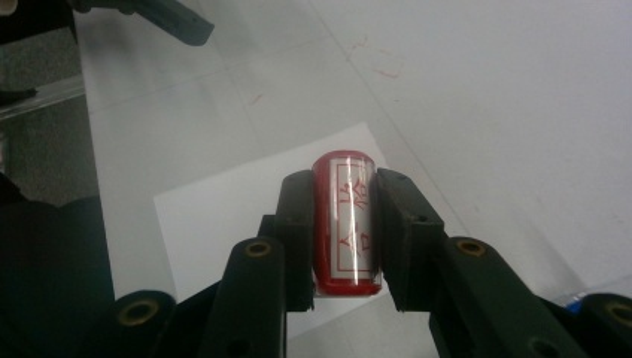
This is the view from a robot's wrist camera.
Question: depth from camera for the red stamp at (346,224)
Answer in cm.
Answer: The depth is 8.8 cm.

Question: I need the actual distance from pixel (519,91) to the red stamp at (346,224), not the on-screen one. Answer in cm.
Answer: Estimated: 22.5 cm.

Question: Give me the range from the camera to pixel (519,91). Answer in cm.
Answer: 24.2 cm or so.

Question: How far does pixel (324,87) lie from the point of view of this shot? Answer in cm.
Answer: 24.6 cm from the camera.

